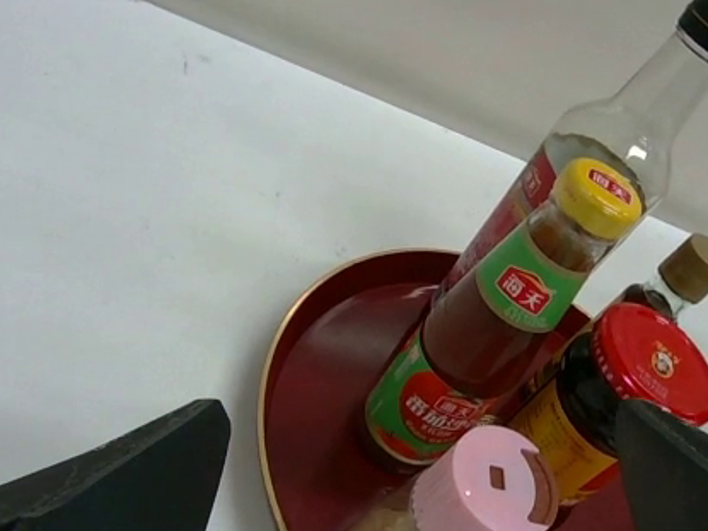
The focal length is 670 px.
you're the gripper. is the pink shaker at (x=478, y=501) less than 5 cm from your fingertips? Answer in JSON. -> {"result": false}
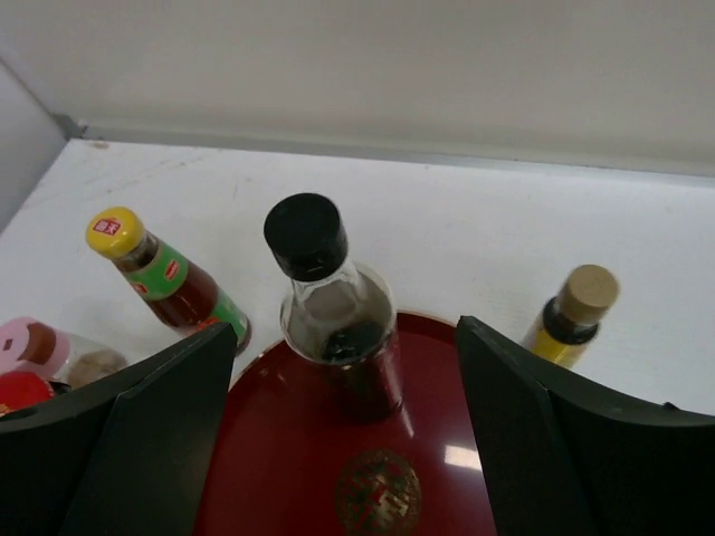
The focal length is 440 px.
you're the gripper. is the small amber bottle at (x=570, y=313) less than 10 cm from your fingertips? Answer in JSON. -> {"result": false}
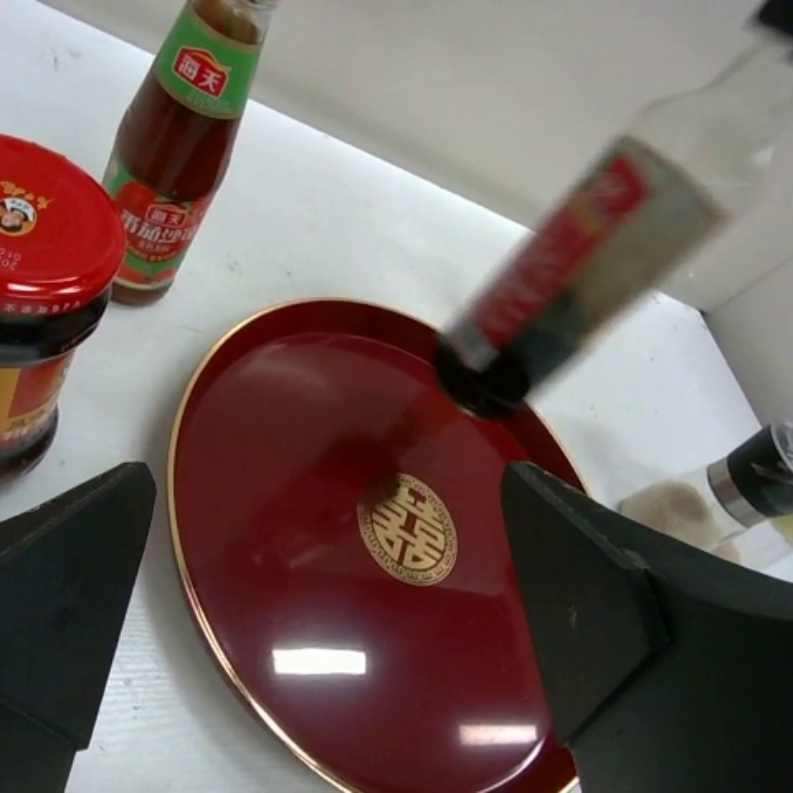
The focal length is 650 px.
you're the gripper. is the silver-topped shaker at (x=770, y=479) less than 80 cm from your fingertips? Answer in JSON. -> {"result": true}
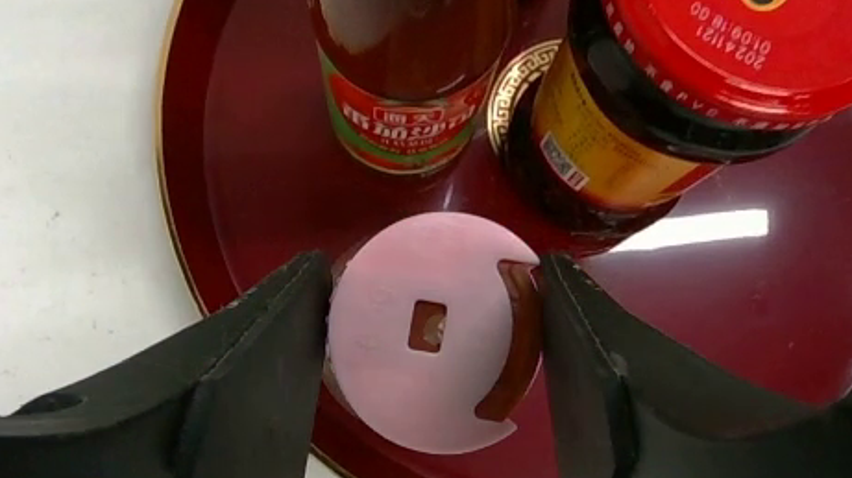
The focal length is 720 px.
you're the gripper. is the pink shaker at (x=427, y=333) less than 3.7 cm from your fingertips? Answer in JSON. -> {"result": true}
